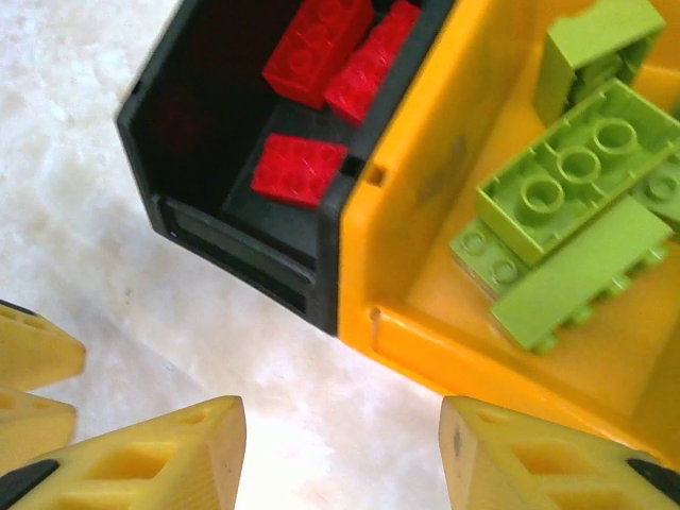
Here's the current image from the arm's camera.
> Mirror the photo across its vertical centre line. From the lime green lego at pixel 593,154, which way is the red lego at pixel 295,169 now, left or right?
right
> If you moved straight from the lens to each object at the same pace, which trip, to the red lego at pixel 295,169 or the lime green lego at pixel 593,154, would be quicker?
the lime green lego
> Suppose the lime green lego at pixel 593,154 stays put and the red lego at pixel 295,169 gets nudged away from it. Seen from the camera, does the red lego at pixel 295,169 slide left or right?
left
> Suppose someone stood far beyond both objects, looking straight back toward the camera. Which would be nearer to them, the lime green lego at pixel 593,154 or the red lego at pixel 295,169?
the red lego
